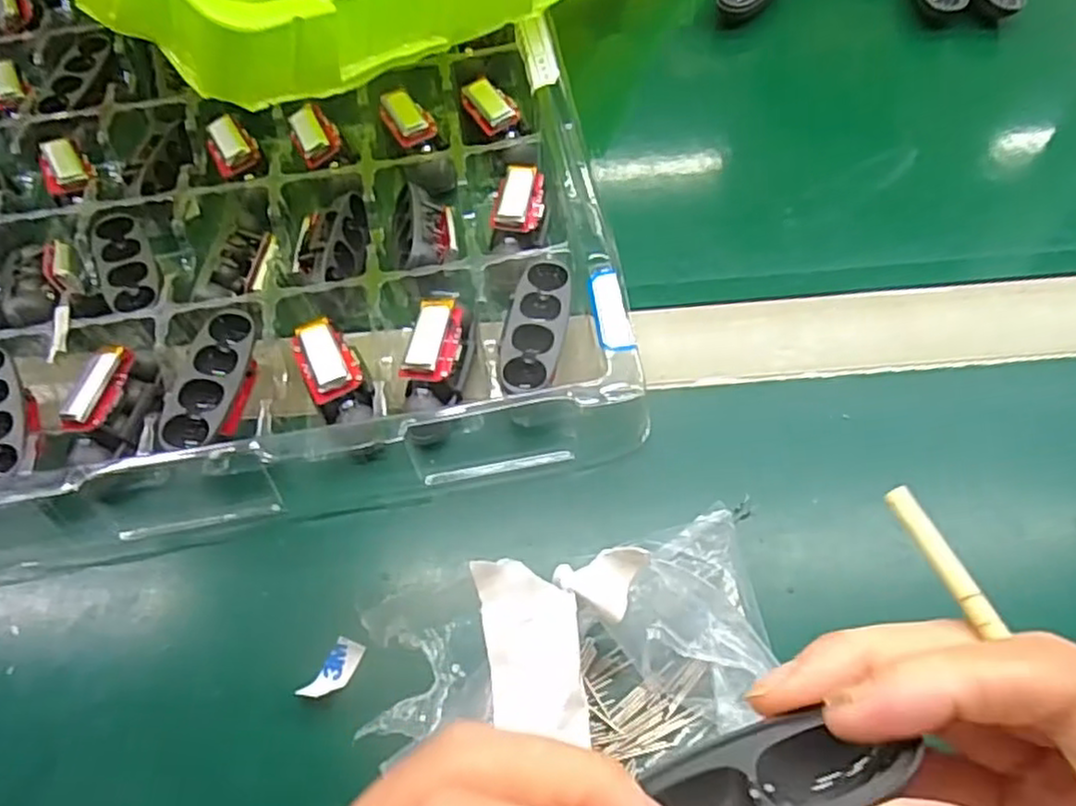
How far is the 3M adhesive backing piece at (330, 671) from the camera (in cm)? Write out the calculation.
Edge pixels: (358, 642), (312, 699)
Actual size ≈ 2.5 cm
Size in pixels = √((358 − 312)² + (699 − 642)²) = 73 px
Focal length ≈ 720 px
Depth = focal length × actual size / size in pixels = 720 × 2.5 / 73 = 24.7 cm
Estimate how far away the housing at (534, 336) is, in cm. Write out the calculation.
Edge pixels: (551, 261), (518, 393)
Actual size ≈ 5.6 cm
Size in pixels = √((551 − 518)² + (393 − 261)²) = 136 px
Depth = focal length × actual size / size in pixels = 720 × 5.6 / 136 = 29.6 cm
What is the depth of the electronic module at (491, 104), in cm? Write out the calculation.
Edge pixels: (469, 83), (510, 133)
Actual size ≈ 3.3 cm
Size in pixels = √((510 − 469)² + (133 − 83)²) = 65 px
Depth = focal length × actual size / size in pixels = 720 × 3.3 / 65 = 36.6 cm
